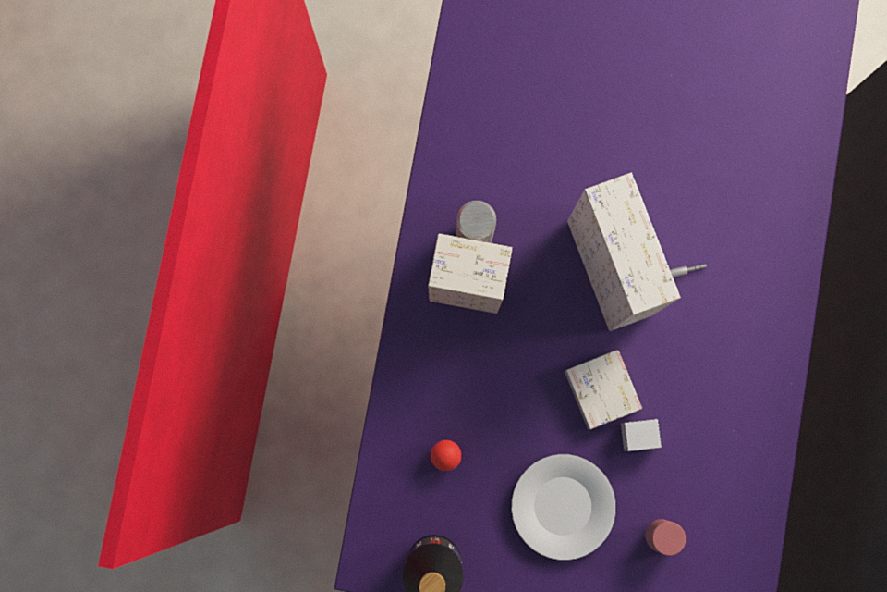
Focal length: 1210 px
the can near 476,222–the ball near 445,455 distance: 0.3m
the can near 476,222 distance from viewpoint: 1.6m
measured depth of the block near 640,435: 1.7m
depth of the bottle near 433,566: 1.5m
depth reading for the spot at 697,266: 1.7m
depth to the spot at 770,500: 1.7m
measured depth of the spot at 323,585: 2.6m
